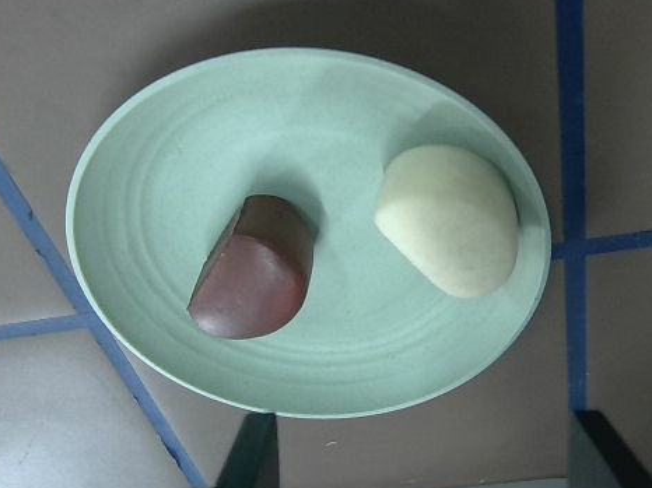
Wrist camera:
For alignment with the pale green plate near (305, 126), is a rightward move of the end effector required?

nope

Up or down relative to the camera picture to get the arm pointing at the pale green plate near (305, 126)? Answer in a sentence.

To point right at the pale green plate near (305, 126), the image-frame shift for the gripper is up.

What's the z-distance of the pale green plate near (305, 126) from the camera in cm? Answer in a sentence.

From the viewpoint of this photo, the pale green plate near (305, 126) is 25.6 centimeters away.

